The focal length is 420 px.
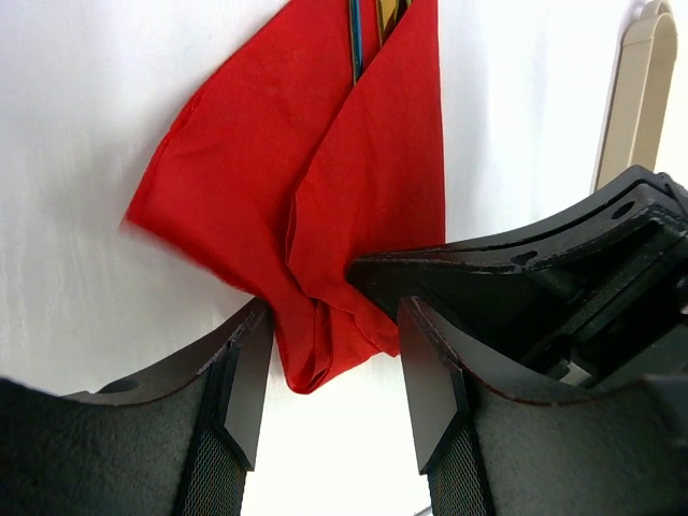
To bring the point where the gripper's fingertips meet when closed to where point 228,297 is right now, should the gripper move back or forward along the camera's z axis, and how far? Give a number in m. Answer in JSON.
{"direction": "forward", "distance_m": 0.022}

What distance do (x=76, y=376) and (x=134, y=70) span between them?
107mm

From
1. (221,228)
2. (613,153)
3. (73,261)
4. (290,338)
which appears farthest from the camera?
(613,153)

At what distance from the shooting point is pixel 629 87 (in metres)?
0.31

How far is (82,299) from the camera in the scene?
14.2 centimetres

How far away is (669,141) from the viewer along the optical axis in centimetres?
38.8

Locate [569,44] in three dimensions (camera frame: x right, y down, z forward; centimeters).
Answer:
(15.0, -14.4, 27.9)

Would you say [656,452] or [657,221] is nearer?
[656,452]

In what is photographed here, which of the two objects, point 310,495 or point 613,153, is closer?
point 310,495

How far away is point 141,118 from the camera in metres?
0.14

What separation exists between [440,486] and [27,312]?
0.13 meters

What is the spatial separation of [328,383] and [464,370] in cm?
12.9

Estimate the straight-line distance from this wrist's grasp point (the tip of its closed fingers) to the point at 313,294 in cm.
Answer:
4.0

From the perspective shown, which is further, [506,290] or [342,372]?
[342,372]

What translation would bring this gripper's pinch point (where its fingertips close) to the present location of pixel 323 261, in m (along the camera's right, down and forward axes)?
(-0.007, -0.018, 0.040)

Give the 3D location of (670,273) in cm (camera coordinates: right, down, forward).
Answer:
(9.3, 0.4, 11.9)

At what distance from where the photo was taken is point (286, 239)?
0.18 meters

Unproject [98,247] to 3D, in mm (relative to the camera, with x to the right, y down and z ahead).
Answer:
(-84, -4, 143)

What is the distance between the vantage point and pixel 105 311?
5.78 inches

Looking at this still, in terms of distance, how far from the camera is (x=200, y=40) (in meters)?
0.15

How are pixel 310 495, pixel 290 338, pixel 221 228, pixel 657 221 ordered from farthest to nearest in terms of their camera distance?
pixel 310 495 > pixel 290 338 > pixel 221 228 > pixel 657 221

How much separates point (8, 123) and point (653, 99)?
1.350 ft

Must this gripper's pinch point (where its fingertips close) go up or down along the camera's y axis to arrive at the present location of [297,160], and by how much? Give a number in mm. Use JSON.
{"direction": "up", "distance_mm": 60}

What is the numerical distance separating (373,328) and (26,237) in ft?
0.47

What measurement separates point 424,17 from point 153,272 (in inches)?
6.41

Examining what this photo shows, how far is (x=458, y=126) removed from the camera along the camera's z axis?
23.1 cm

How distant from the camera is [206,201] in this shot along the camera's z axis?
157 mm
